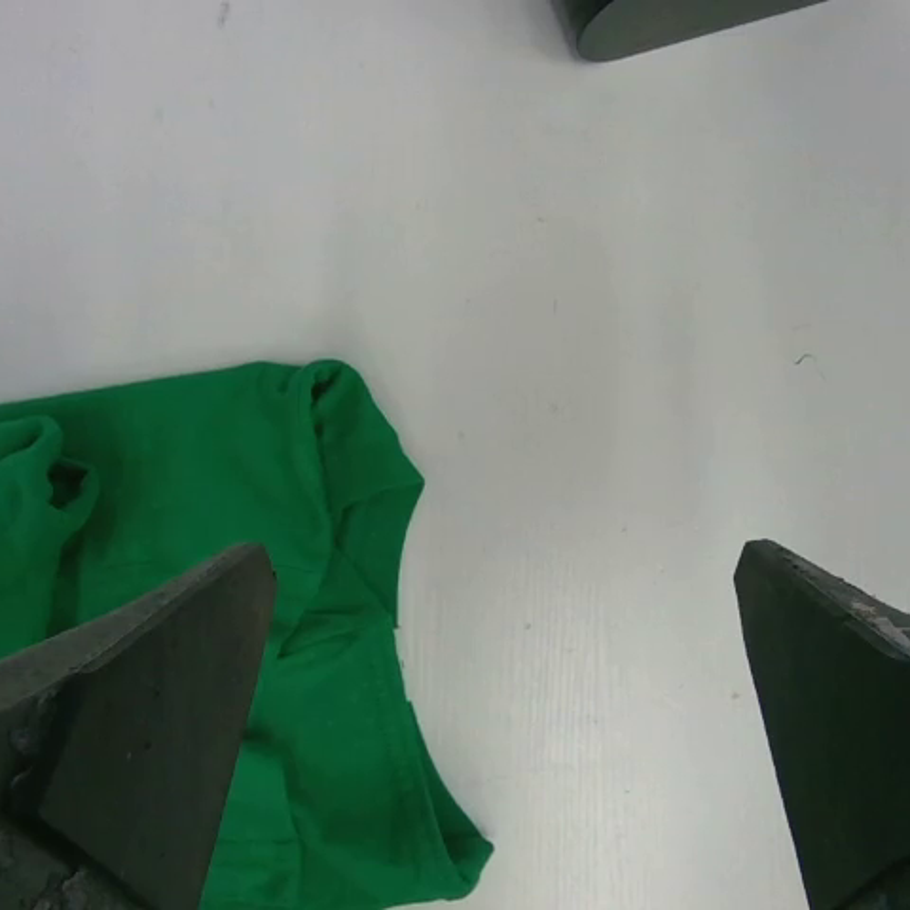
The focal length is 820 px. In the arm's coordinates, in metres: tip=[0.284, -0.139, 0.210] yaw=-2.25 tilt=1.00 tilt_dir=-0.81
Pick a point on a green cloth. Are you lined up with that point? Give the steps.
Green cloth: at (173, 550)
Spot straight below the gripper: (414, 549)
Offset right in the picture ≈ -0.092 m
Offset up in the picture ≈ 0.001 m
Picture right, in the arm's axes = (cos(yaw), sin(yaw)) = (cos(-2.25), sin(-2.25)) = (-0.628, -0.778)
Picture up, in the arm's axes = (-sin(yaw), cos(yaw)) = (0.778, -0.628)
Move = offset right · picture right + offset up · picture up = -0.092 · (-0.628, -0.778) + 0.001 · (0.778, -0.628) = (0.059, 0.071) m
Target = tip + move = (0.284, -0.139) + (0.059, 0.071) = (0.343, -0.068) m
Length of the move = √(0.059² + 0.071²) = 0.092 m
Lined up (within 0.02 m)? 0.092 ≥ 0.02, so no
